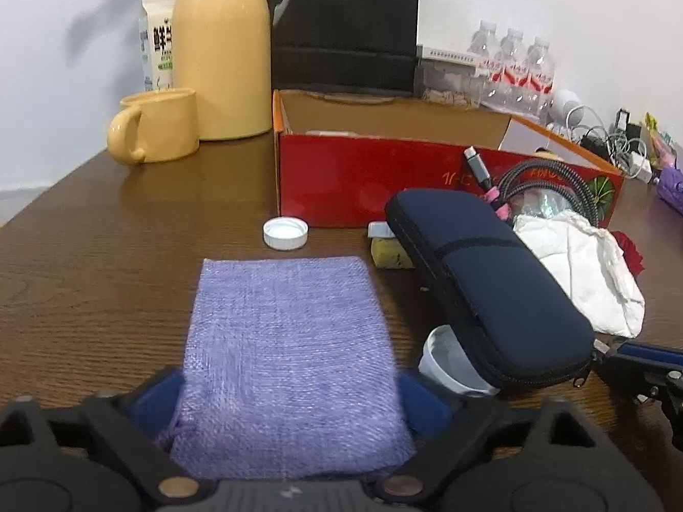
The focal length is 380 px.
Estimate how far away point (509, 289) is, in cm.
14.7
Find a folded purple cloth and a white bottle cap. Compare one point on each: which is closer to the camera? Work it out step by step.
Folded purple cloth: at (289, 359), depth: about 17.0 cm
White bottle cap: at (285, 232), depth: about 25.3 cm
Comparison: 17.0 < 25.3
Closer to the camera: folded purple cloth
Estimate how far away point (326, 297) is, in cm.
20.8
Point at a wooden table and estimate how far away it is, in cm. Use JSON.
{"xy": [64, 273], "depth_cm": 23.5}
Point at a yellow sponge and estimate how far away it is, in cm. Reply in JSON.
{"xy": [389, 255], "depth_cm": 23.2}
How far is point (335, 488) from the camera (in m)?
0.060
